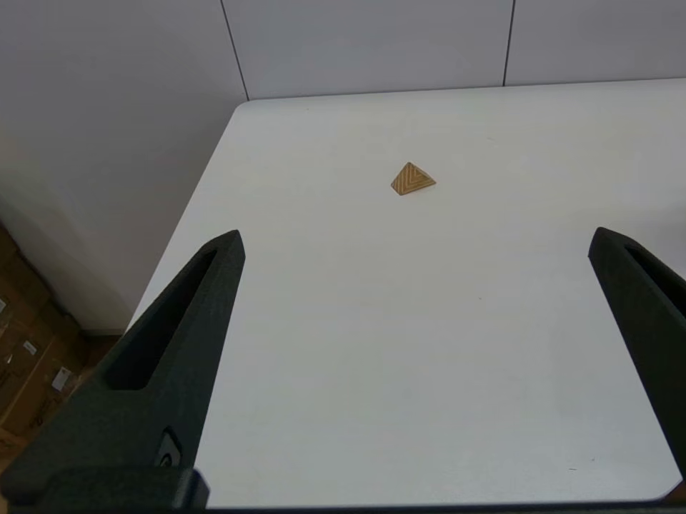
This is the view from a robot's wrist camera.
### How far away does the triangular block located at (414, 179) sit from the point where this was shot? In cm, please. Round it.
52cm

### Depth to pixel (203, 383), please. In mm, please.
91mm

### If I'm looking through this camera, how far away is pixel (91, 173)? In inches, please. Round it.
35in

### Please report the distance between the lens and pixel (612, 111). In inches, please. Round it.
24in

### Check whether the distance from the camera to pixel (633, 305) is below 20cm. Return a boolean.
true

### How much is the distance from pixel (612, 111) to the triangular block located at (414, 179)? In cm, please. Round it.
32cm

